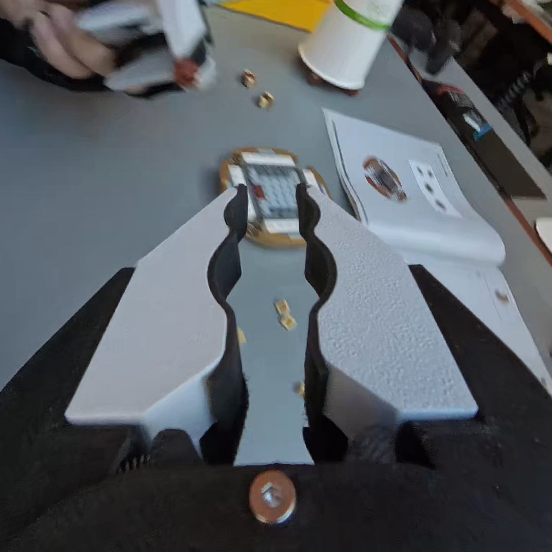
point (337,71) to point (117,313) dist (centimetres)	44.6
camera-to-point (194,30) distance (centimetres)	15.6
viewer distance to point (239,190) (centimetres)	12.5
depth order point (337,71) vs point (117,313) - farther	point (337,71)
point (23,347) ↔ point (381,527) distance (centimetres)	21.4
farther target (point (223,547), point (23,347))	point (23,347)
